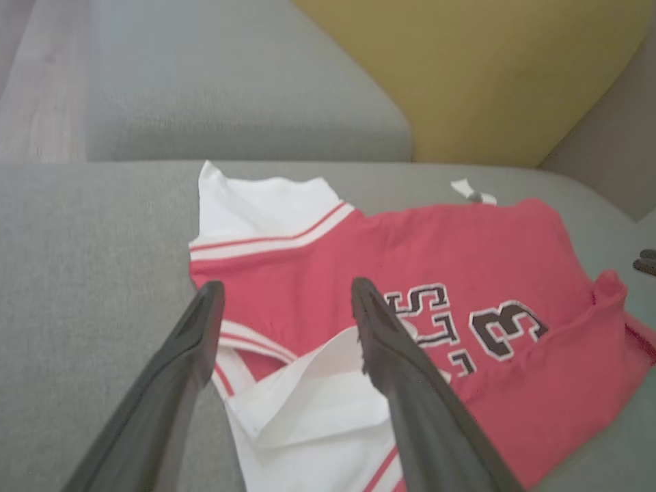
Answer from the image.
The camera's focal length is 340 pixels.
Please report the distance between the lens and the yellow cushion at [497, 68]. Measure in cm. Tell me briefly.

Roughly 58.7 centimeters.

Distance of the garment at [463, 231] relative to the yellow cushion at [497, 68]? Measure in cm. Tell me briefly.

It comes to 38.0 centimeters.

i need the depth for the garment at [463, 231]
Measure in cm. Tell me briefly.

It's about 36.7 centimeters away.

How far is the spot at [149, 206] from the spot at [361, 269]? Measure in cm. Tell me briefly.

It's about 18.4 centimeters.

Calculate the distance from the spot at [47, 419] to the spot at [571, 392]. Measure in cm. Tell me briefly.

roughly 34.6 centimeters

